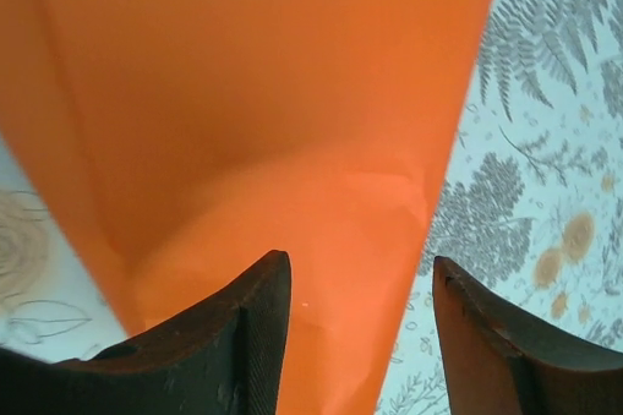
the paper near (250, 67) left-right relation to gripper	left
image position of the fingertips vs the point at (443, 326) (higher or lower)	higher
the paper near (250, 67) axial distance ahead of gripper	8.9 centimeters
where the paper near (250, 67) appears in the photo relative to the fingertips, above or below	above
